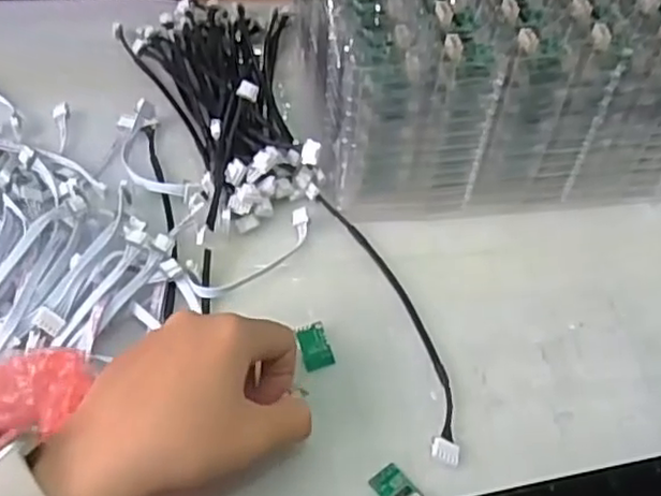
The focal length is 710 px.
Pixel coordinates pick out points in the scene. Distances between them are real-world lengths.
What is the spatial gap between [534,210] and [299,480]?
25.0 centimetres

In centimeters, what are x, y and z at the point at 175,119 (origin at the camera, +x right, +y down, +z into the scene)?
(-11.0, -9.1, 50.1)

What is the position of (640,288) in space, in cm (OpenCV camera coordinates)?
(19.2, 2.5, 43.8)

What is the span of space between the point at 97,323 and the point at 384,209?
193mm

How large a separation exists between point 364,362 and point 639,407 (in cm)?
15.2

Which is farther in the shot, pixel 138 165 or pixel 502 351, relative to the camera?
pixel 138 165

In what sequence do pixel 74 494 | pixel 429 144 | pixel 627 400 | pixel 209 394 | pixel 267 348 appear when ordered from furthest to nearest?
pixel 429 144 → pixel 627 400 → pixel 267 348 → pixel 209 394 → pixel 74 494

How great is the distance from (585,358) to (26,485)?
0.980 feet

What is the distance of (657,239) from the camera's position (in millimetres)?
468

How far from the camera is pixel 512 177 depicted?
47.2 centimetres

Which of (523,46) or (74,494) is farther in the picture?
(523,46)

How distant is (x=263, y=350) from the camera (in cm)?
33.5

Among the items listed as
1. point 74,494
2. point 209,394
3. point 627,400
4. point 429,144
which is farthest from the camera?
point 429,144

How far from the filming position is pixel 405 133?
1.423ft

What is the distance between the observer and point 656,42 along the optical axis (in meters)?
0.41

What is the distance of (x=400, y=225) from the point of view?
0.46m

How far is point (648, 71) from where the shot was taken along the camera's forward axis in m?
0.42

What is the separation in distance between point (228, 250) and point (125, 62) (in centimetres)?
19.9

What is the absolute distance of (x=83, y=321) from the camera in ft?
1.23

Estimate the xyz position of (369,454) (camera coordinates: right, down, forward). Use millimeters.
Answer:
(20, 106, 362)

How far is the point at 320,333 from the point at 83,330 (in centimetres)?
12.7

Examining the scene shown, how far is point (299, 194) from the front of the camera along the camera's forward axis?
46.1 cm

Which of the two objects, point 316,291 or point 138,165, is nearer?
point 316,291
